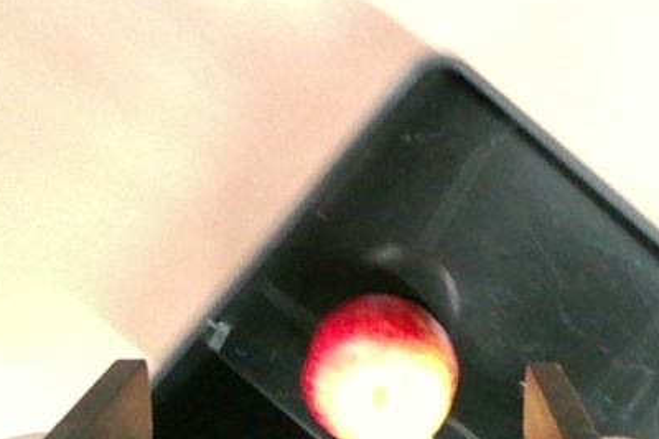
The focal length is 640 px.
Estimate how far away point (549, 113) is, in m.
0.322
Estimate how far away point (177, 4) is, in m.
0.343
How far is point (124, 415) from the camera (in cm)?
13.5
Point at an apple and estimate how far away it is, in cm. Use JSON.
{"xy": [379, 373], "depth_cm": 29.3}
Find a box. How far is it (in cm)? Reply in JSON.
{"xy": [636, 312], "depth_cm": 33.4}
